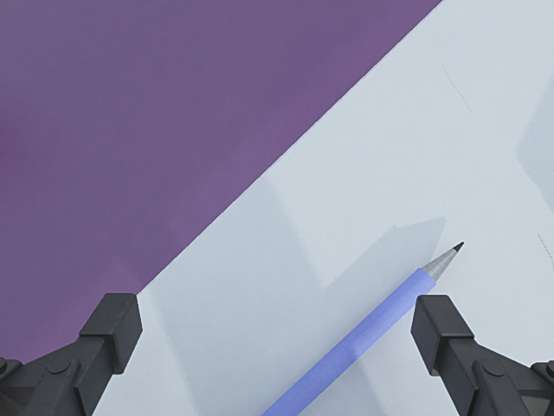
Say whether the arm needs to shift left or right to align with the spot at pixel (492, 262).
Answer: right
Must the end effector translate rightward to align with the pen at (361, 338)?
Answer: yep
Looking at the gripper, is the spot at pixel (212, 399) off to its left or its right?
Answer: left
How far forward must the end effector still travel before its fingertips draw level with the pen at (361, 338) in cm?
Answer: 2.2 centimeters
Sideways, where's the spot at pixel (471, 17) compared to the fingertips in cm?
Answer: 10.0 centimeters to the right
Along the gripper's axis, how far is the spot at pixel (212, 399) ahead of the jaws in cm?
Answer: 2.0 centimeters
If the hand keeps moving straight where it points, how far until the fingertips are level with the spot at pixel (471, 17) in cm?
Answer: 12.4 centimeters
